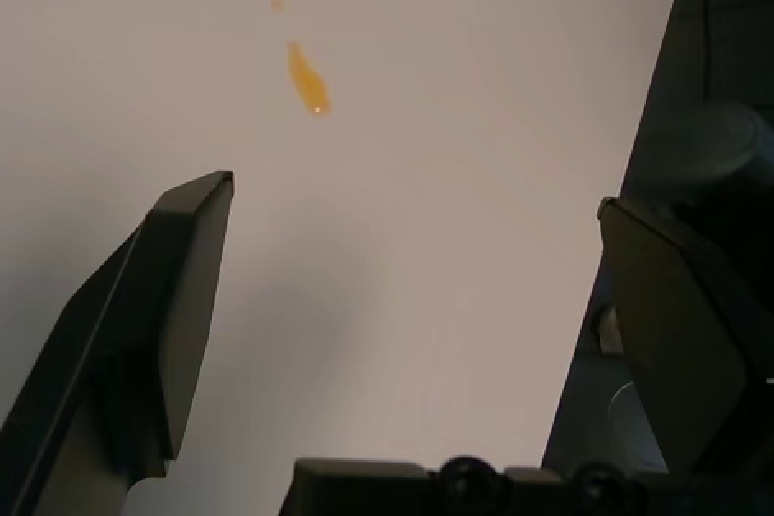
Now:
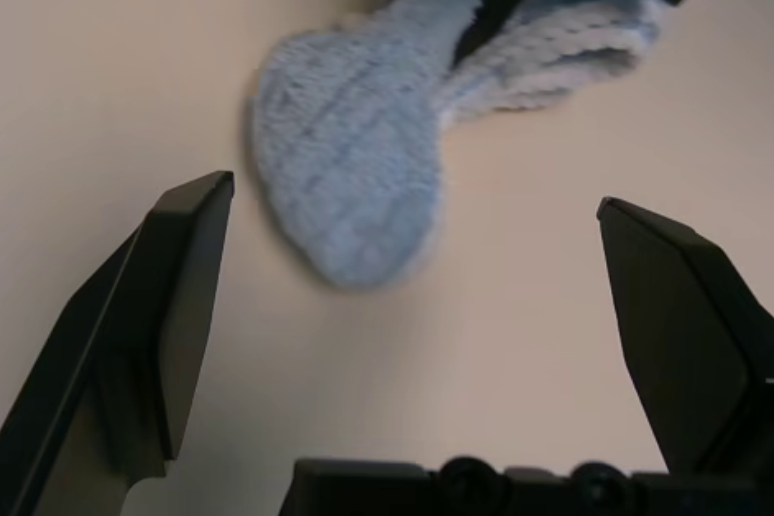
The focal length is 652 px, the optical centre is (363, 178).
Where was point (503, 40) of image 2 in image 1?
moved
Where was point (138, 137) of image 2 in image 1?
out of view
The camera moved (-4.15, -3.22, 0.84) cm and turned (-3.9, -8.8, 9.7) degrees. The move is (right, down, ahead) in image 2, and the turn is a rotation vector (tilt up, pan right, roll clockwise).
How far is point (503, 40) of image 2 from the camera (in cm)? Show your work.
In image 1: it moved, so can't triangulate
Depth ≈ 24.5 cm
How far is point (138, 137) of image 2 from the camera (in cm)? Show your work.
In image 1: out of view, so can't triangulate
Depth ≈ 25.4 cm
